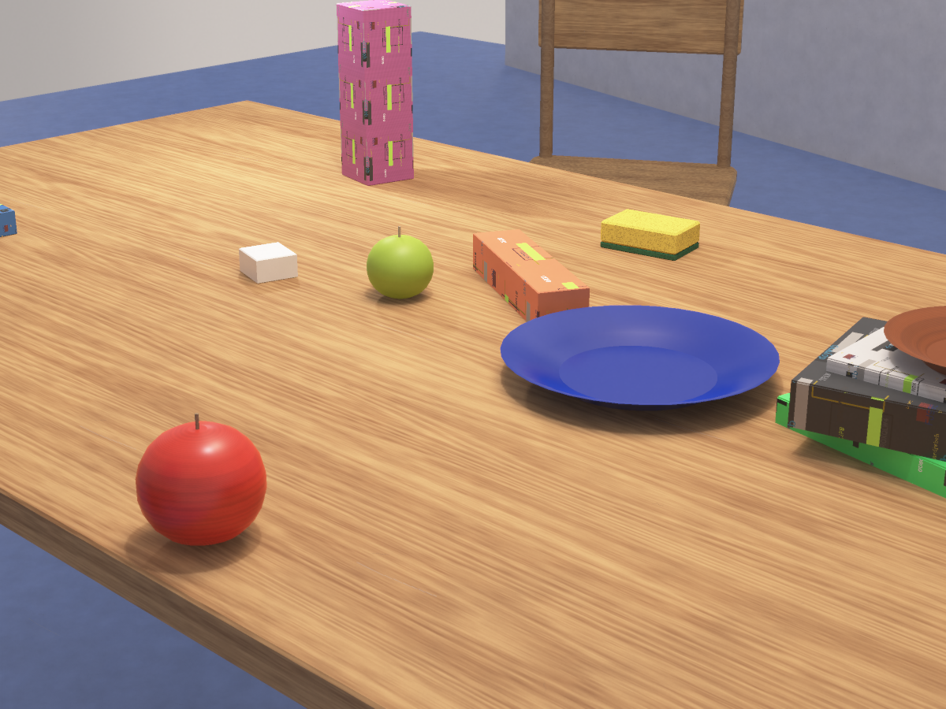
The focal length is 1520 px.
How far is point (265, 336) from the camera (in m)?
1.308
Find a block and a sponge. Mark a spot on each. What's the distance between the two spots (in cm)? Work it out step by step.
Block: pixel (268, 262), depth ≈ 143.9 cm
Sponge: pixel (650, 234), depth ≈ 151.2 cm
Gap in the image plane ≈ 37.2 cm
Depth gap = 151.2 − 143.9 = 7.3 cm
Straight-line distance = √(gap in the image plane² + depth gap²) = √(37.2² + 7.3²) = 37.9 cm
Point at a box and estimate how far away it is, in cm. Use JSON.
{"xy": [527, 274], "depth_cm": 134.9}
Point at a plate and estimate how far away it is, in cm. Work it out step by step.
Pixel: (639, 356)
Edge pixels: (500, 351), (778, 364)
Span in the image = √((778 − 500)² + (364 − 351)²) = 278 px
True span ≈ 21.8 cm
Distance = focal length × true span ÷ span in the image = 1520 × 21.8 ÷ 278 = 119.2 cm
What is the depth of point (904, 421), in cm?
102.9
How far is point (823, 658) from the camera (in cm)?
83.6
